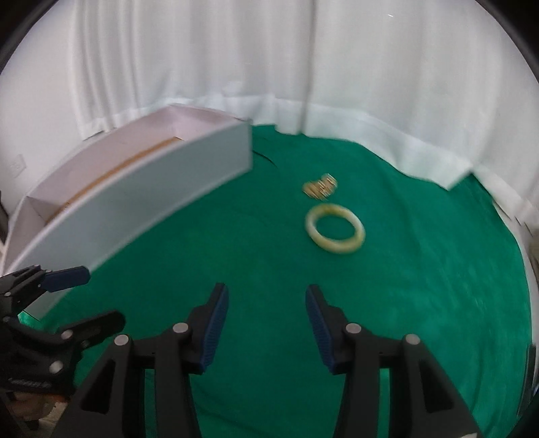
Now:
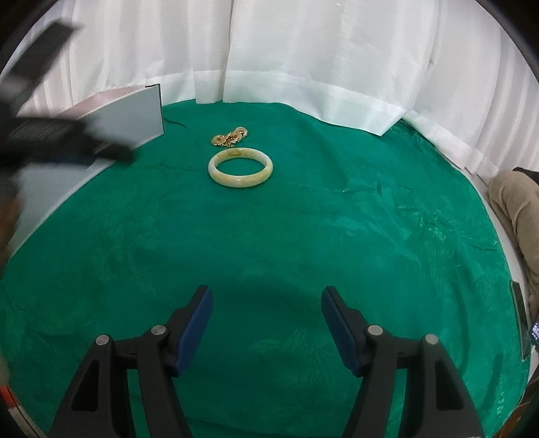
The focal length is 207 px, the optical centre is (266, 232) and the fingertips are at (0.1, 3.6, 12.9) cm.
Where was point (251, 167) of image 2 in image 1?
[344, 229]
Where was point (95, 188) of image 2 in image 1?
[186, 223]
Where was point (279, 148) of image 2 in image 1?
[364, 205]
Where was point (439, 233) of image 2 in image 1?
[480, 302]
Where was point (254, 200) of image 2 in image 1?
[349, 269]
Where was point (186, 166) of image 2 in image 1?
[282, 218]
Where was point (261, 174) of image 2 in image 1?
[356, 241]
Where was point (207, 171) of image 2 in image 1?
[305, 230]
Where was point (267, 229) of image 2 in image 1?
[359, 299]
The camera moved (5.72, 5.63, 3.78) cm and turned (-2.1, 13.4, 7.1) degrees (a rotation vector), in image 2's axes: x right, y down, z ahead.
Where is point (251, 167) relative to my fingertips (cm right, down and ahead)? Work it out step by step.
Same point in image 1: (344, 229)
Lens distortion: small
Corrected for the turn = (344, 229) rotated by (2.1, -13.4, -7.1) degrees = (291, 216)
Disparity in y = 216 - 167 = 49 px
Pixels from centre = 216 - 232 = -16 px
Depth = (focal length · move down - pixels from centre · move ahead) / disparity = (207 · 5.63 - (-16) · 3.78) / 49 = (1165.41 - (-60.48)) / 49 = 1225.89 / 49 = 25.0 cm
Right of the camera ≈ -1.9 cm
Down from the camera ≈ -8.2 cm
From the fingertips = (right, down, depth) - fingertips = (-1.9, -8.2, 25.0) - (0.1, 3.6, 12.9) = (-2.0, -11.8, 12.1) cm
Between the fingers? no
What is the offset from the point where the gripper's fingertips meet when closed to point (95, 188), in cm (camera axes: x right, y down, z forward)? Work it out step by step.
Same point in image 1: (186, 223)
Lens distortion: too large to triangulate
Depth ≈ 20.6 cm
Right of the camera ≈ -23.5 cm
Down from the camera ≈ -6.0 cm
From the fingertips = (right, down, depth) - fingertips = (-23.5, -6.0, 20.6) - (0.1, 3.6, 12.9) = (-23.6, -9.6, 7.7) cm
Between the fingers? no
